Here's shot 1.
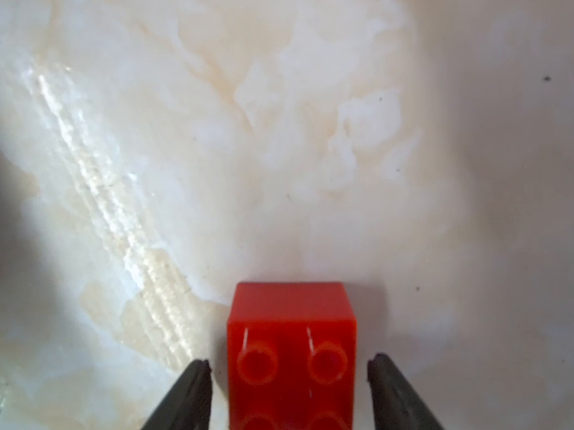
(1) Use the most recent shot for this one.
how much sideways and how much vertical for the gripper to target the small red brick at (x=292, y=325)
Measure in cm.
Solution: 0.0 cm left / 2.5 cm up
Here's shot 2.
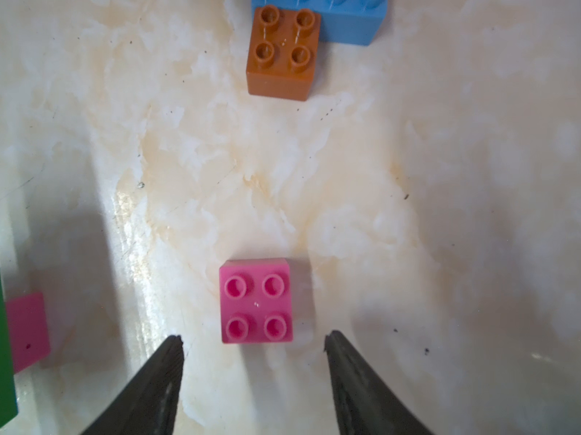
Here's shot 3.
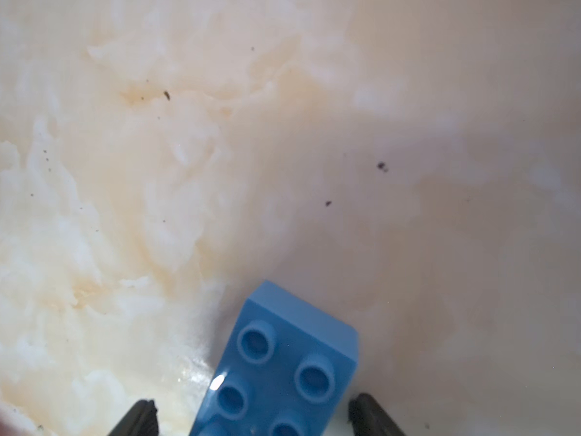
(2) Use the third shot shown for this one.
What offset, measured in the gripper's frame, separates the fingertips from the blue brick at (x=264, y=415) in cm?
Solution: 0.2 cm right / 1.0 cm up / 0.6 cm back
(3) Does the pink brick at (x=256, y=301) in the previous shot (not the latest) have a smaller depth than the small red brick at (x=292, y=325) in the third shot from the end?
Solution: nope
